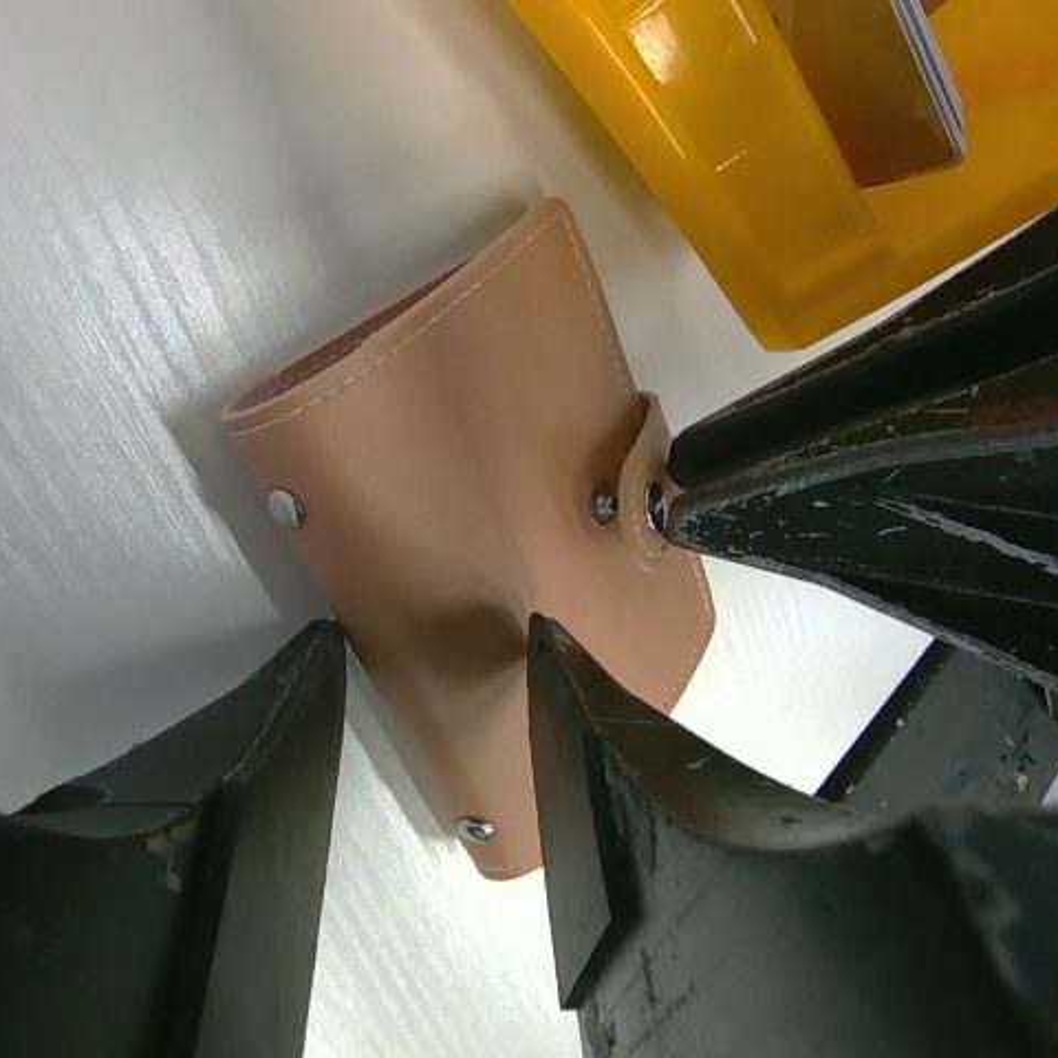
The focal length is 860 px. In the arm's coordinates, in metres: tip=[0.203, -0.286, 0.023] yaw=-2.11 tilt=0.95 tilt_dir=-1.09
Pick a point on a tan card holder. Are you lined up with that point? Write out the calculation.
Tan card holder: pixel (455, 461)
Going straight down, the gripper lands at: (431, 641)
Gap right in the picture ≈ 0.001 m
Gap up in the picture ≈ 0.032 m
Picture right, in the arm's axes = (cos(yaw), sin(yaw)) = (cos(-2.11), sin(-2.11)) = (-0.513, -0.858)
Picture up, in the arm's axes = (-sin(yaw), cos(yaw)) = (0.858, -0.513)
Move = gap right × picture right + gap up × picture up = 0.001 × (-0.513, -0.858) + 0.032 × (0.858, -0.513) = (0.027, -0.017) m
New position = tip + move = (0.203, -0.286) + (0.027, -0.017) = (0.230, -0.303) m
Length of the move = √(0.027² + (-0.017)²) = 0.032 m
Lined up (within 0.02 m)? 0.032 ≥ 0.02, so no
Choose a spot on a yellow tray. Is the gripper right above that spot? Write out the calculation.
Yellow tray: pixel (691, 82)
Going straight down, the gripper lands at: (431, 641)
Gap right in the picture ≈ 0.034 m
Gap up in the picture ≈ 0.093 m
Picture right, in the arm's axes = (cos(yaw), sin(yaw)) = (cos(-2.11), sin(-2.11)) = (-0.513, -0.858)
Picture up, in the arm's axes = (-sin(yaw), cos(yaw)) = (0.858, -0.513)
Move = gap right × picture right + gap up × picture up = 0.034 × (-0.513, -0.858) + 0.093 × (0.858, -0.513) = (0.062, -0.077) m
New position = tip + move = (0.203, -0.286) + (0.062, -0.077) = (0.265, -0.363) m
Length of the move = √(0.062² + (-0.077)²) = 0.099 m
Lined up (within 0.02 m)? 0.099 ≥ 0.02, so no
